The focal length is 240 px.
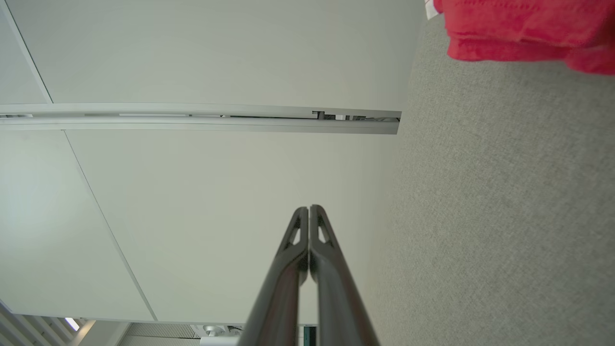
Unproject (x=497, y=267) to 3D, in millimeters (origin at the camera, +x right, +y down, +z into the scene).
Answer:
(135, 55, 165)

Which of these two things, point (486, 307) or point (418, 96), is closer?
point (486, 307)

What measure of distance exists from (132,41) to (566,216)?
76.2 cm

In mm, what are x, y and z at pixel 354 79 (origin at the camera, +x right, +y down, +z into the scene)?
(118, -281, 594)

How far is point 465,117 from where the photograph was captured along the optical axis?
207 mm

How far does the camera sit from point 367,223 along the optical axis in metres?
0.796

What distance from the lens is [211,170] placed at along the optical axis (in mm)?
685

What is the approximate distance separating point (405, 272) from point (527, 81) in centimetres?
25.0

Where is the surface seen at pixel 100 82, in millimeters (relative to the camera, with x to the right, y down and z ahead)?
(-507, -266, 563)

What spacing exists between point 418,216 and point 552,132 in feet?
0.551

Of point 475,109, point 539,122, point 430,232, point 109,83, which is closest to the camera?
point 539,122

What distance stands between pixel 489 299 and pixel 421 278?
0.331 ft

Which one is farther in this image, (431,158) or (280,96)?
(280,96)

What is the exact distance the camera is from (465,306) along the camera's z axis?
0.634 feet

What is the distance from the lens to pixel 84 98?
57.6 centimetres

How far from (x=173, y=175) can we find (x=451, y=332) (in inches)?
28.64

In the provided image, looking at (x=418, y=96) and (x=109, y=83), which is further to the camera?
(x=109, y=83)

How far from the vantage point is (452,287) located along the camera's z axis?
0.211 m

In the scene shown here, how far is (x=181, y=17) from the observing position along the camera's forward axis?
0.507 metres

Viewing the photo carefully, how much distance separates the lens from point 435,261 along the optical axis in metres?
0.240

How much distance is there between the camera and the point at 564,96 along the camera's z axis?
0.403 feet

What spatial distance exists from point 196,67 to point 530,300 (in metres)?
0.684

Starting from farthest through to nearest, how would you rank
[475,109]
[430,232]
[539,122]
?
1. [430,232]
2. [475,109]
3. [539,122]
